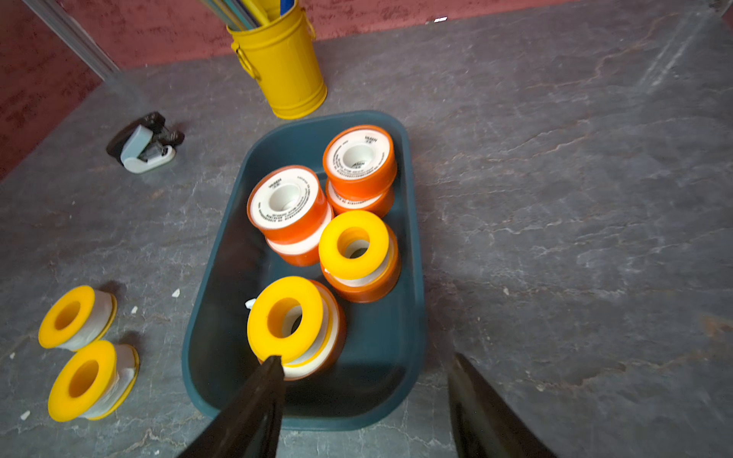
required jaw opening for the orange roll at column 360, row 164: 6.8 cm
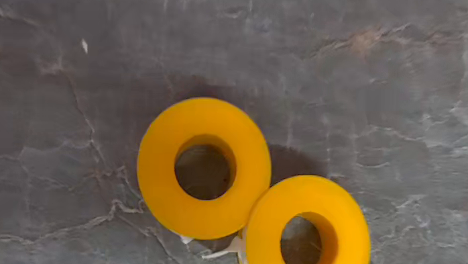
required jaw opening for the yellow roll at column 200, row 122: 5.7 cm
